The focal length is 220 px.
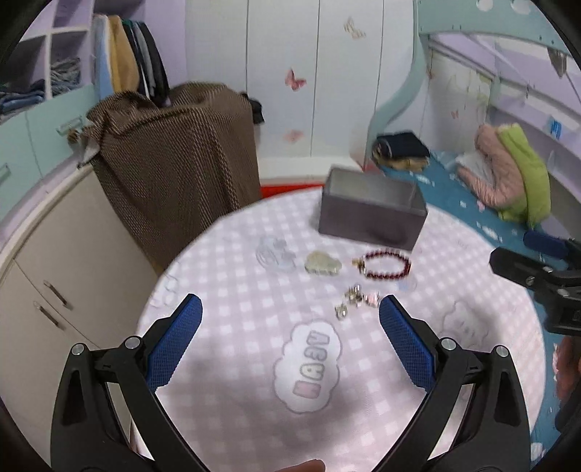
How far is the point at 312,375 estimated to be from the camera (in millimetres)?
170

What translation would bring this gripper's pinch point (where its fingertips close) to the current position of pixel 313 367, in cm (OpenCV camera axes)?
(2.1, 8.7, 4.6)

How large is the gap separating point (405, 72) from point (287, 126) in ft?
2.866

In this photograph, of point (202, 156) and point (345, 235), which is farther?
point (202, 156)

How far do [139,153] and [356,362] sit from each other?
2.404 feet

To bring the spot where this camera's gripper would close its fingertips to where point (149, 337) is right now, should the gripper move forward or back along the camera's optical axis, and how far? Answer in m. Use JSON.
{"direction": "back", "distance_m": 0.063}

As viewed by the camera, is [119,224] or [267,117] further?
[267,117]

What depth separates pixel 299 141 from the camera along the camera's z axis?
1.313 m

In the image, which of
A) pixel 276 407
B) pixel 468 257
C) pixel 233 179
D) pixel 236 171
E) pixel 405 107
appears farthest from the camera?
pixel 405 107

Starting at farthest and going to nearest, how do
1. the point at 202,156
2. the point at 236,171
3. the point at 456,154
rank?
the point at 456,154 > the point at 236,171 > the point at 202,156

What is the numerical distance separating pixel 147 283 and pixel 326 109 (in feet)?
4.413

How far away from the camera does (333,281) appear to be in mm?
252

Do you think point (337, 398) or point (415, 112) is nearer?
point (337, 398)

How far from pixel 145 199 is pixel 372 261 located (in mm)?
725

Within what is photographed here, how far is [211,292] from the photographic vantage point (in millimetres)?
239

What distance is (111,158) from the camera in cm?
51.9

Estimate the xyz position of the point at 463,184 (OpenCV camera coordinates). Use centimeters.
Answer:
(111.5, -31.9, 109.8)

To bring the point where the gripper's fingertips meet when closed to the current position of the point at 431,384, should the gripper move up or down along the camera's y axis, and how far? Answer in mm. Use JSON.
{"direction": "down", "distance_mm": 16}

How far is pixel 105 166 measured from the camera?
20.98 inches

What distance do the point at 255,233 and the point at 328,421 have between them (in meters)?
0.255

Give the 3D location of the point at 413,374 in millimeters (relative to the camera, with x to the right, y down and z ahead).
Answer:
(48, 55, 64)

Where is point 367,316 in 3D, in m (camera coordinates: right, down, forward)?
(0.081, 0.087, 0.216)

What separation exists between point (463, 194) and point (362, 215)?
3.872ft

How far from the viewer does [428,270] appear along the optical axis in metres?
0.259

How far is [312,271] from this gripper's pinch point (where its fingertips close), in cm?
13.6

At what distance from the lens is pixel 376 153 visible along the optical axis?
1.241 m

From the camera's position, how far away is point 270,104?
1.140 metres
